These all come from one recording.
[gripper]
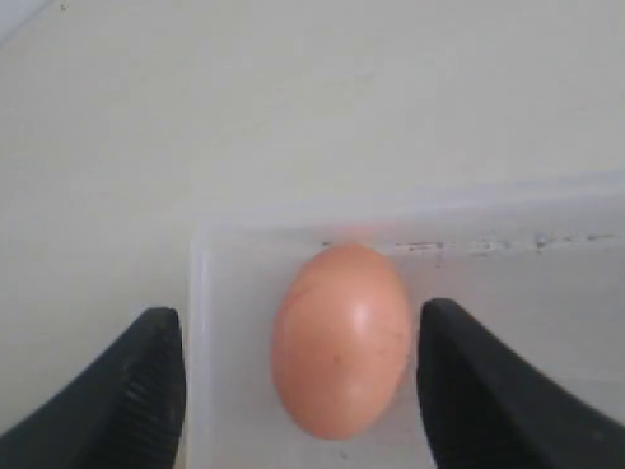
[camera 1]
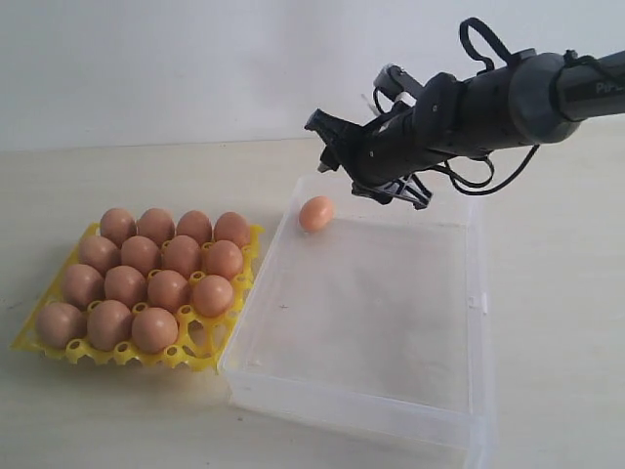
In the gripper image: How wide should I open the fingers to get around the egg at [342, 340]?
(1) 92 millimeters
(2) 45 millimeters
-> 2
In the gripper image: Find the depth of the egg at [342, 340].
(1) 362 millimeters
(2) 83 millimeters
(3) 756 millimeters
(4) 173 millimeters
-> 4
